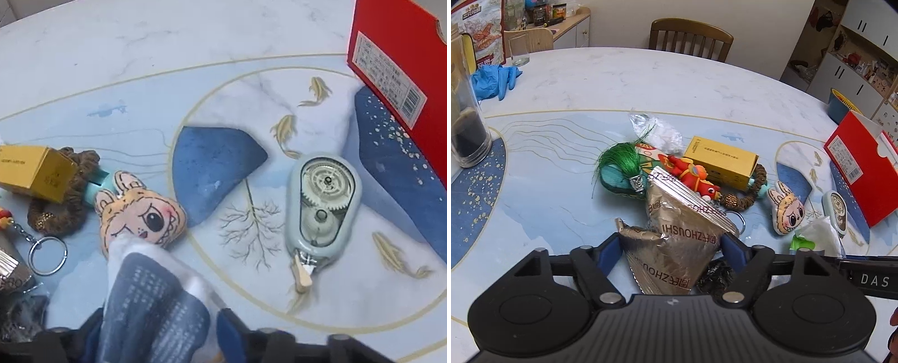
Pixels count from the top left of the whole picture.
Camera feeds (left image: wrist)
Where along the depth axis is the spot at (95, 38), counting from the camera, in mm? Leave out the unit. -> 384
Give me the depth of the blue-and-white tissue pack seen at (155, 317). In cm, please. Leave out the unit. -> 11.4
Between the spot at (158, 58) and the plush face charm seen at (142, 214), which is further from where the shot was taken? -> spot at (158, 58)
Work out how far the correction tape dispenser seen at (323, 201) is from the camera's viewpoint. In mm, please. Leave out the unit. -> 209
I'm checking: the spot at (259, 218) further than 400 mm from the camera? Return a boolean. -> False
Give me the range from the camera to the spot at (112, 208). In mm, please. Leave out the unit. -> 189
